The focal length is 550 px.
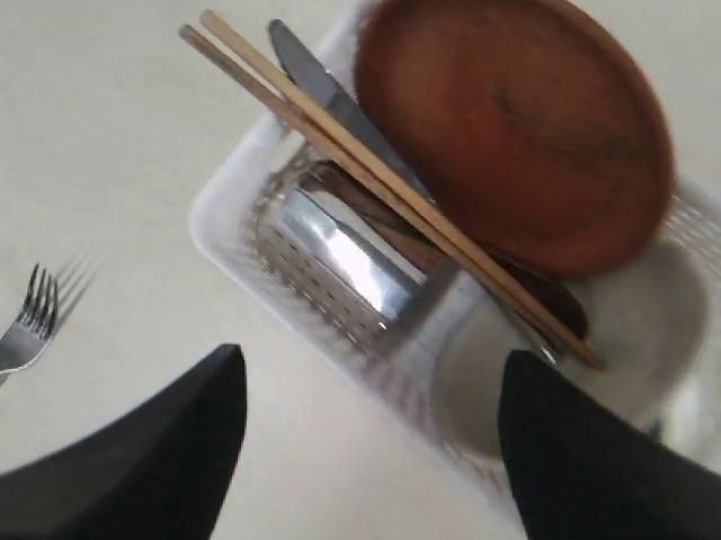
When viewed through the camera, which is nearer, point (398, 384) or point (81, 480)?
point (81, 480)

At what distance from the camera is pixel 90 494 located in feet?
0.205

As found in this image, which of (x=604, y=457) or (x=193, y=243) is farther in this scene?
(x=193, y=243)

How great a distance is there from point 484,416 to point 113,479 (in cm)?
25.7

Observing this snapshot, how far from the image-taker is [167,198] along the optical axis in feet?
1.096

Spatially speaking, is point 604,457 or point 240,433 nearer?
point 604,457

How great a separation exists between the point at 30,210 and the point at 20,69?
0.094 m

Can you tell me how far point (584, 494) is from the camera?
8.1cm

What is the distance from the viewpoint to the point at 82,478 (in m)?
0.067

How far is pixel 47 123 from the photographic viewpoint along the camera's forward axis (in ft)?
1.148

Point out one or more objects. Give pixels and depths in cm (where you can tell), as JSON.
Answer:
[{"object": "basket", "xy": [223, 217], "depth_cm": 32.7}, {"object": "steel knife", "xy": [325, 95]}, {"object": "steel cup", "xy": [339, 254]}, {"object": "plate", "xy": [513, 125]}, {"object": "bowl", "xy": [631, 326]}, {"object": "chopsticks", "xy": [383, 186]}]

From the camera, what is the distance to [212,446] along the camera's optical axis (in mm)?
98

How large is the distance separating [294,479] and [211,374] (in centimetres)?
22.7

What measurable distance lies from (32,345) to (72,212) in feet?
0.269

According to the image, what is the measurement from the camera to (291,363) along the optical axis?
0.313m

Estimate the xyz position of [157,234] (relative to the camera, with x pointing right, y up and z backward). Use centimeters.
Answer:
(-12.0, 0.8, -33.1)

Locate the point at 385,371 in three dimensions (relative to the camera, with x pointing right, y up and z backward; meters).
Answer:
(0.015, -0.068, -0.307)

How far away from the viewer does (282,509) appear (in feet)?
0.993
